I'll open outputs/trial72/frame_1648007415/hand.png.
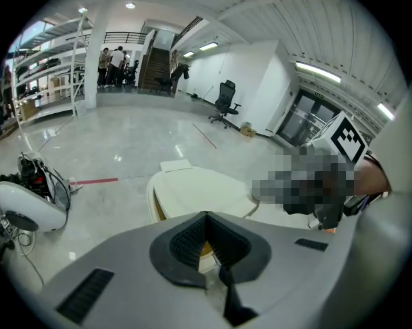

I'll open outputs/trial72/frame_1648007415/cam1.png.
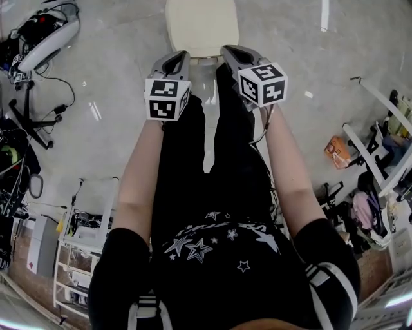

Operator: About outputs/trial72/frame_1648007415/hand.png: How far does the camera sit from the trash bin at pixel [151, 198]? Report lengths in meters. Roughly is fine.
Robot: 0.2 m
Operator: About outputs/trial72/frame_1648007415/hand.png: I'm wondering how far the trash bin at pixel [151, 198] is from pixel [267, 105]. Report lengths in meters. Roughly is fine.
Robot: 3.5 m
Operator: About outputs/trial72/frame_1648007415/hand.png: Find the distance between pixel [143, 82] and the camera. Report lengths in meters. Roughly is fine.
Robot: 2.7 m
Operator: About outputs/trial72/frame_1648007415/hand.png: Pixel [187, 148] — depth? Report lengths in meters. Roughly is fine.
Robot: 1.2 m
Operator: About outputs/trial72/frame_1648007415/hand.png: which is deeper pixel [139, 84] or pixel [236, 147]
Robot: pixel [139, 84]
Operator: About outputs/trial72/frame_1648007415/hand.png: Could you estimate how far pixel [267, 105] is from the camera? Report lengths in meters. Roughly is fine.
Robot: 2.5 m
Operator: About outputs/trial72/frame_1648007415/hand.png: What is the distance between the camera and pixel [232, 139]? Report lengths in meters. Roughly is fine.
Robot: 1.9 m
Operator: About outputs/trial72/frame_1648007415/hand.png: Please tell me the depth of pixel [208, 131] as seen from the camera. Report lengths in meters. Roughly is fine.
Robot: 1.8 m
